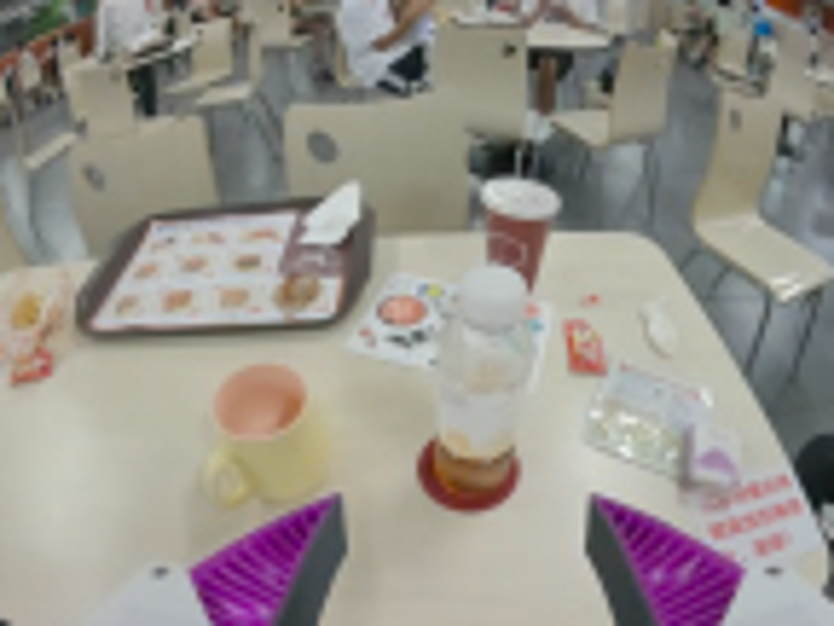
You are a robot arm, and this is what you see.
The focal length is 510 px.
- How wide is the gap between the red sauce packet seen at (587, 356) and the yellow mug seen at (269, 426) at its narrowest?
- 27.2 cm
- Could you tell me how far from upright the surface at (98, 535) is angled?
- 90 deg
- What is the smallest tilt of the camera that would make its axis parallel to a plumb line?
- 49 deg
